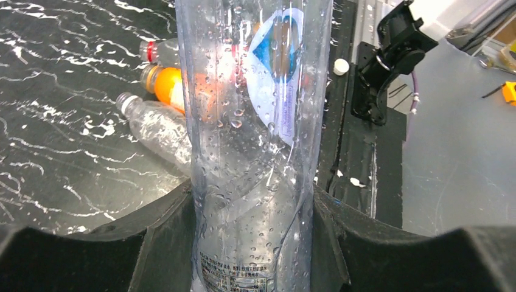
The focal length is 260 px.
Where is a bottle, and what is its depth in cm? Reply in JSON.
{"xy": [156, 121], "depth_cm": 34.5}
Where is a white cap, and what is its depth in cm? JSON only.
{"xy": [341, 66], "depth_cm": 52.9}
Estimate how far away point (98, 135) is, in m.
0.363
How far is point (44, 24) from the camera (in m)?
0.416
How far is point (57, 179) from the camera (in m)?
0.327
